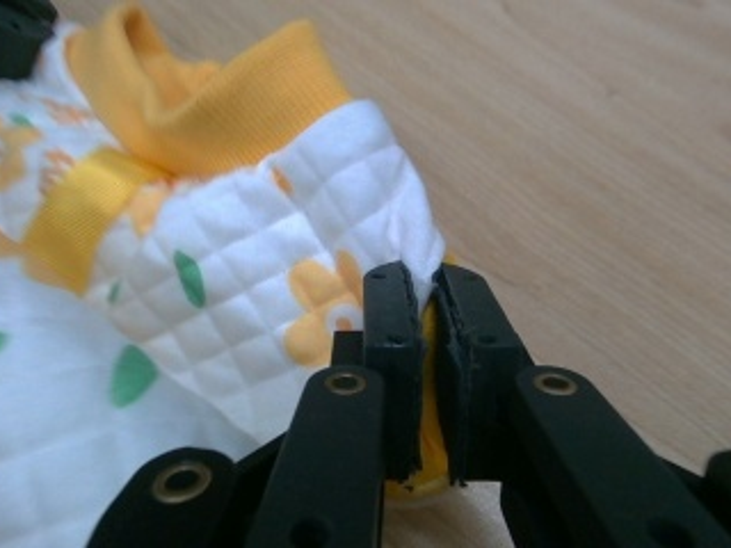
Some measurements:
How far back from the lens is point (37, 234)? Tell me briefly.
In camera coordinates, point (37, 234) has a depth of 108 millimeters.
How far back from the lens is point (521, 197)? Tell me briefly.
In camera coordinates, point (521, 197) has a depth of 147 millimeters.
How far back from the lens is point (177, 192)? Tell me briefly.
In camera coordinates, point (177, 192) has a depth of 114 millimeters.
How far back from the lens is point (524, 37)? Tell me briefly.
In camera coordinates, point (524, 37) has a depth of 181 millimeters.
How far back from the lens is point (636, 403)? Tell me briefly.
In camera coordinates, point (636, 403) has a depth of 118 millimeters.
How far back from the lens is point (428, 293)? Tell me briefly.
In camera coordinates, point (428, 293) has a depth of 98 millimeters.
